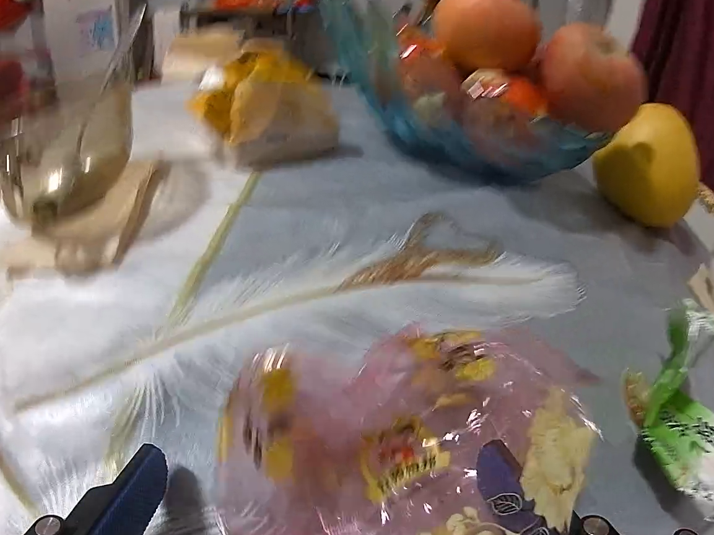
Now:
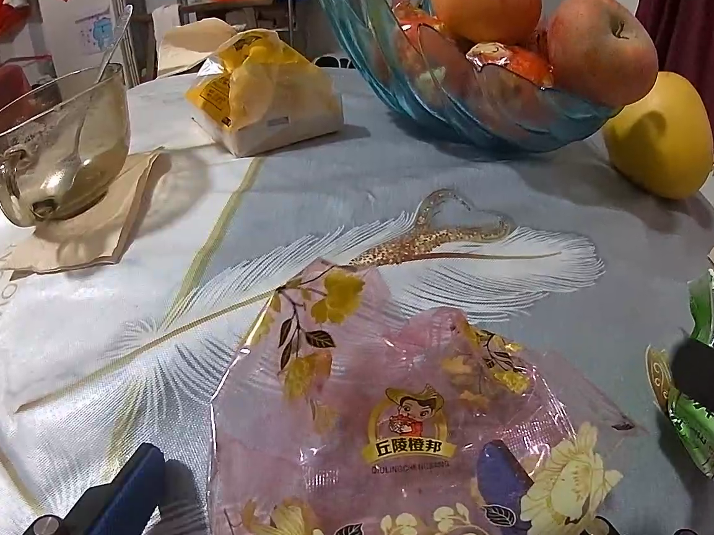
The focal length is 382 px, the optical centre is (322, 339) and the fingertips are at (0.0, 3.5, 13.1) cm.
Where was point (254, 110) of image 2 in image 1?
[255, 125]
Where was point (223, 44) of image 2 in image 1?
[227, 59]
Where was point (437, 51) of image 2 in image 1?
[435, 77]
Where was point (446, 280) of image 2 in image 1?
[434, 302]
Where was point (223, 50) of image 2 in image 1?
[226, 64]
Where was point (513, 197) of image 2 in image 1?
[501, 222]
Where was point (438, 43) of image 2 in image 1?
[436, 69]
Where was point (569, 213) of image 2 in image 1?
[554, 239]
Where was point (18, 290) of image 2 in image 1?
[14, 289]
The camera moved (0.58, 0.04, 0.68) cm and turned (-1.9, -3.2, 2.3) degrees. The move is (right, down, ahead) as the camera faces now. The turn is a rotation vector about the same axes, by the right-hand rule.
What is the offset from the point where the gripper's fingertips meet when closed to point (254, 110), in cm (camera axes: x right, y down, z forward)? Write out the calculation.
Match in image 1: (255, 125)
Lens distortion: significant, but it mostly cancels in the depth
Without the rotation = (255, 125) rotated by (1.9, 3.2, -2.3) degrees = (267, 113)
Parallax in x = 267 - 254 = 13 px
Pixels from centre = 267 - 322 = -55 px
Depth = (focal length × move right - pixels from centre × move ahead) / parallax = (382 × 0.58 - (-55) × 0.68) / 13 = (221.56 - (-37.4)) / 13 = 258.96 / 13 = 19.9 cm
Right of the camera ≈ -4.1 cm
Down from the camera ≈ -13.9 cm
From the fingertips = (right, down, depth) - fingertips = (-4.1, -13.9, 19.9) - (0.0, 3.5, 13.1) = (-4.1, -17.4, 6.8) cm
Is that point where the fingertips would close? no
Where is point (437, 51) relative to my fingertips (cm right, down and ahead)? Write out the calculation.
Match in image 1: (435, 77)
Lens distortion: too large to triangulate
Depth by eye ≈ 18.5 cm
Right of the camera ≈ 7.4 cm
Down from the camera ≈ -18.5 cm
From the fingertips = (right, down, depth) - fingertips = (7.4, -18.5, 18.5) - (0.0, 3.5, 13.1) = (7.4, -22.0, 5.4) cm
Is that point where the fingertips would close? no
